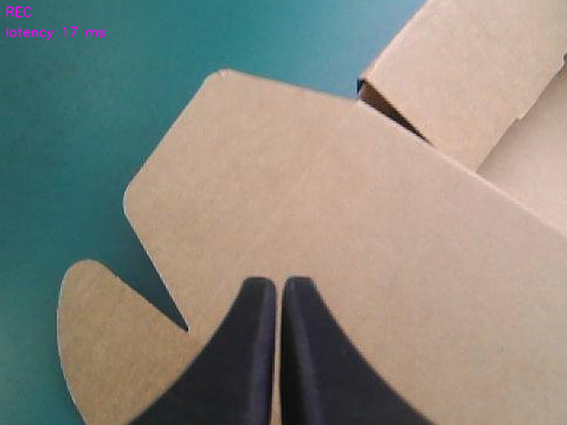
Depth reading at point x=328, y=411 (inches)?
Somewhere near 3.0 inches.
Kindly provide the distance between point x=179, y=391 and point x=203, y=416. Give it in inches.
Around 0.3 inches, point to point.
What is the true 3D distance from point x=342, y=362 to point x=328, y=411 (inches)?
Close to 0.6 inches.
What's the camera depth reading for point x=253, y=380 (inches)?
Looks like 3.3 inches.
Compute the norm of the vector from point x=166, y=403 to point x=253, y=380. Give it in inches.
They're about 0.5 inches apart.
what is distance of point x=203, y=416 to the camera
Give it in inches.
It's about 2.9 inches away.
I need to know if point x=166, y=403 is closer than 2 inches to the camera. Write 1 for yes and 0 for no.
0
